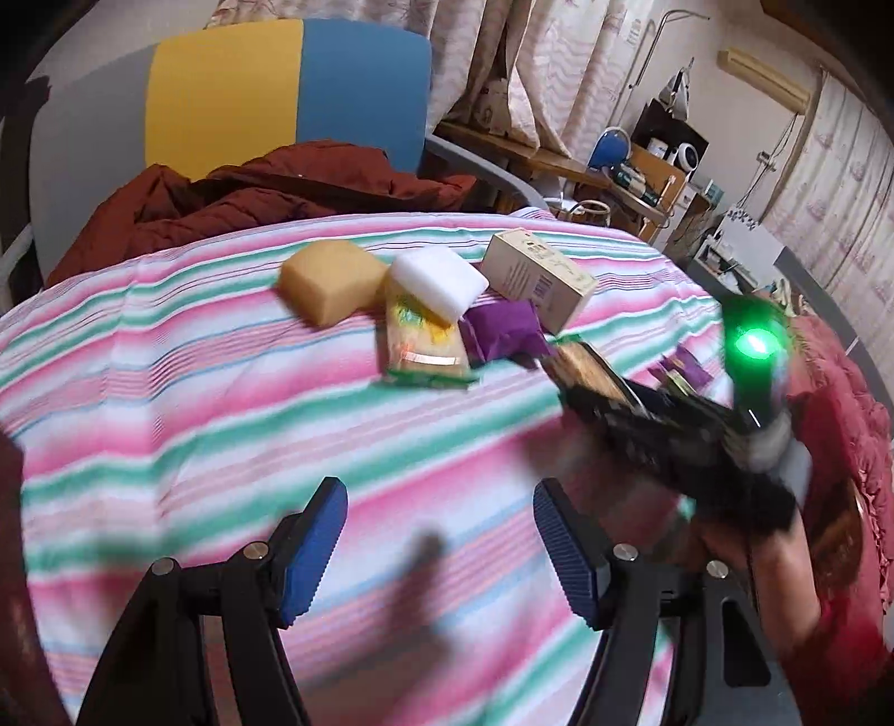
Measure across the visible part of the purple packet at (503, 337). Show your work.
True size ≈ 4.6 cm
Endpoints: (492, 301), (511, 360)
Size in the image = sqrt((511 - 492)^2 + (360 - 301)^2) = 62 px
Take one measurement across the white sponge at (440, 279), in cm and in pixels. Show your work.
True size ≈ 5.8 cm
Endpoints: (403, 250), (472, 305)
Size in the image = sqrt((472 - 403)^2 + (305 - 250)^2) = 88 px
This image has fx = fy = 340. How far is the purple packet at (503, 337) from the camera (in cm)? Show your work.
Distance from the camera = focal length * true size / size in the image = 340 * 4.6 / 62 = 25.2 cm
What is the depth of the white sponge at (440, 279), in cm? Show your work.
Distance from the camera = focal length * true size / size in the image = 340 * 5.8 / 88 = 22.4 cm
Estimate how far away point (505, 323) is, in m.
0.234
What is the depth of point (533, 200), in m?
0.625
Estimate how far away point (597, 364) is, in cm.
24.4
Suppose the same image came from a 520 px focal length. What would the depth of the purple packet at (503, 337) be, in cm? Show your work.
Distance from the camera = focal length * true size / size in the image = 520 * 4.6 / 62 = 38.6 cm
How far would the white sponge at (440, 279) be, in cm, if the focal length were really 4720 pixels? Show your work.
Distance from the camera = focal length * true size / size in the image = 4720 * 5.8 / 88 = 311.1 cm
